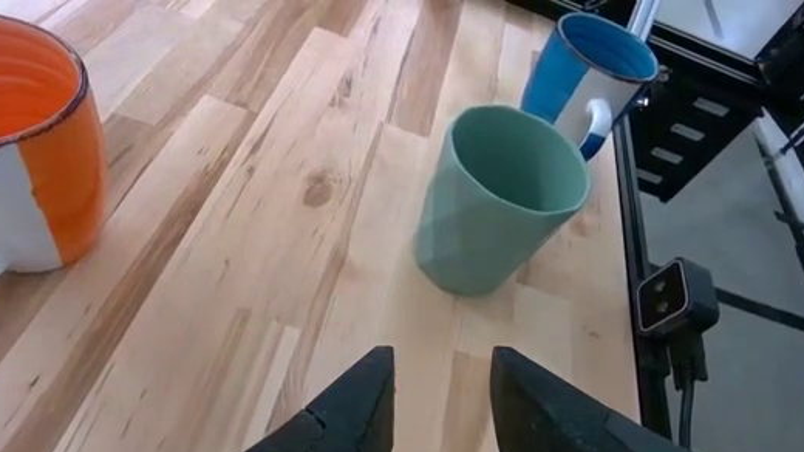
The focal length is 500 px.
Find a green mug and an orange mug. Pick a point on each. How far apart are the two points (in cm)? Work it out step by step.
Green mug: pixel (464, 257), depth ≈ 30.7 cm
Orange mug: pixel (6, 107), depth ≈ 25.3 cm
Difference in the image plane ≈ 25.1 cm
Depth difference = 30.7 - 25.3 = 5.4 cm
Straight-line distance = √(difference in the image plane² + depth difference²) = √(25.1² + 5.4²) = 25.7 cm
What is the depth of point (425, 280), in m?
0.344
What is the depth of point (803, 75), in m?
0.632
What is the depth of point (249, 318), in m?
0.293
